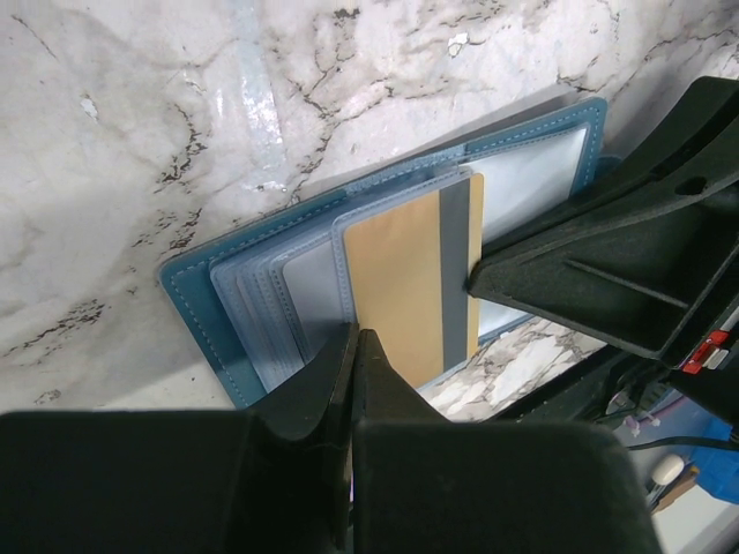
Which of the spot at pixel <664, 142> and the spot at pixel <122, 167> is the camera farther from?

The spot at pixel <664, 142>.

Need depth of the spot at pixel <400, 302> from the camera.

6.1 inches.

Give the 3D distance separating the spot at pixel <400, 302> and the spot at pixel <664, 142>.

4.7 inches.

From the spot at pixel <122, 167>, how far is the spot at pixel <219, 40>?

1.4 inches.

